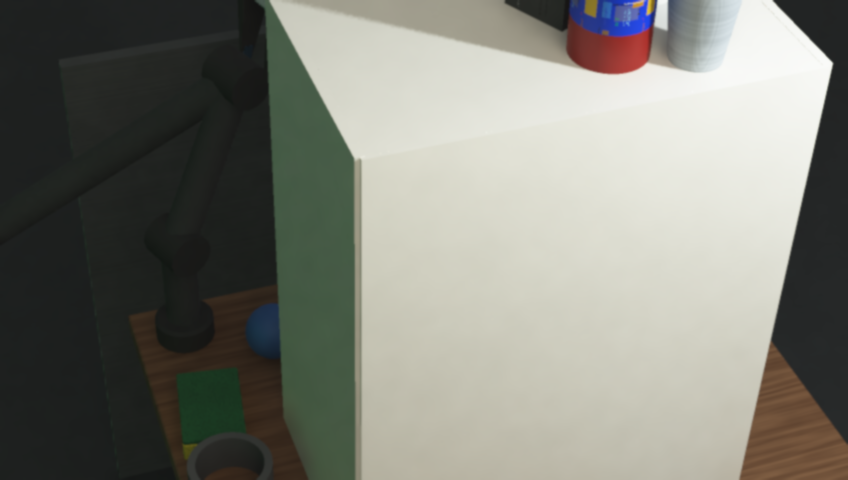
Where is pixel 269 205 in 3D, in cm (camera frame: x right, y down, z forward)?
(-22.7, -5.1, 239.3)

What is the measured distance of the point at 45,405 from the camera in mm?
2767

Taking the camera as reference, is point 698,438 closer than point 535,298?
No

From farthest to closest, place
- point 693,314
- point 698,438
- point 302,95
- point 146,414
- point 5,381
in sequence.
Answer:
point 5,381 → point 146,414 → point 698,438 → point 693,314 → point 302,95

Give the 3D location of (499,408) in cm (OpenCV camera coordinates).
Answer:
(7.4, 16.5, 159.4)

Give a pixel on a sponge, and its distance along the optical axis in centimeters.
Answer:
(209, 405), 187.1 centimeters

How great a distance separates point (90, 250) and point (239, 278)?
242 mm

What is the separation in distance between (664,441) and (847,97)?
6.527 feet

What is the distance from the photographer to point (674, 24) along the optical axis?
4.668ft

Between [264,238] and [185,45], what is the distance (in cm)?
37.1

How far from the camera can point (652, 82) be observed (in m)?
1.43

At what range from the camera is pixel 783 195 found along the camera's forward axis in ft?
5.06

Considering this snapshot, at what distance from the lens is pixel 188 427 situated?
1844mm

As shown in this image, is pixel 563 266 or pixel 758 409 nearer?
pixel 563 266

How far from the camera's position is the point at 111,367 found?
2.49 m

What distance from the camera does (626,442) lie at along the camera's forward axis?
170.0 centimetres

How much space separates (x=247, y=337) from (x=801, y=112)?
763mm

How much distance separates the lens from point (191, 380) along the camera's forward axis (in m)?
1.90
